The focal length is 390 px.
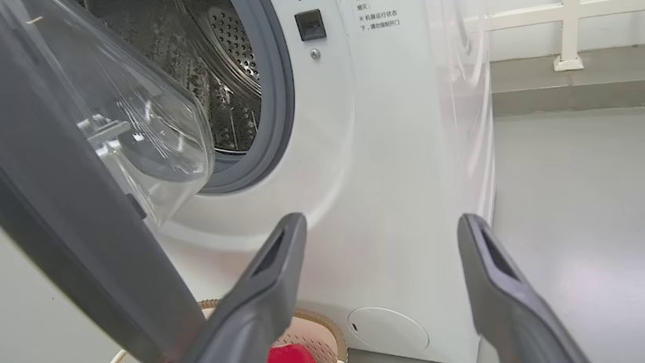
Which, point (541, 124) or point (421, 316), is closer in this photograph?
point (421, 316)

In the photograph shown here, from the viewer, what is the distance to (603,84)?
1.008 metres

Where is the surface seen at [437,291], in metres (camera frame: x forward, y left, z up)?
(0.443, -0.135, -0.130)

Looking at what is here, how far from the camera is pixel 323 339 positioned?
516 millimetres

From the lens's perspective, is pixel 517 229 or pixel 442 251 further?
pixel 517 229

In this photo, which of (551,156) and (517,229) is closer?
(517,229)

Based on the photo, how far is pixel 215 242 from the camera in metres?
0.576

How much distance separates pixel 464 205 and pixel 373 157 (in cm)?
12.2

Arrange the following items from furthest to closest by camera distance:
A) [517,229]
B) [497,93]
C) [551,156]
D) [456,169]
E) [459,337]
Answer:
[497,93] > [551,156] > [517,229] > [459,337] > [456,169]

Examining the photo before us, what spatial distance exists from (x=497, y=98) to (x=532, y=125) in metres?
0.141

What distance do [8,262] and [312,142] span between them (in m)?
1.317

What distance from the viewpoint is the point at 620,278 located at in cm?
58.6

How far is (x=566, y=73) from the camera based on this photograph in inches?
43.59

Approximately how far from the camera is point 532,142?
1001mm

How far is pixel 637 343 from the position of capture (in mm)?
491

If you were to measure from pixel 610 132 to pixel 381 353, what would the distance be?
2.794 ft

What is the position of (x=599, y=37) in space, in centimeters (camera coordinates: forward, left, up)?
(114.8, -88.1, 46.5)

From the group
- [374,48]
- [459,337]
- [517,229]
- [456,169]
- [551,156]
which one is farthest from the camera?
[551,156]

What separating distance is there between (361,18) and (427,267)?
270mm

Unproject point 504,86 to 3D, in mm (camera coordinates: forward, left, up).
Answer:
(1157, -563, 297)

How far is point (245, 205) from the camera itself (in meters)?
0.523

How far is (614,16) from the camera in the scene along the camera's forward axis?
109.8cm

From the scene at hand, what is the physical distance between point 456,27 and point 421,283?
283 millimetres
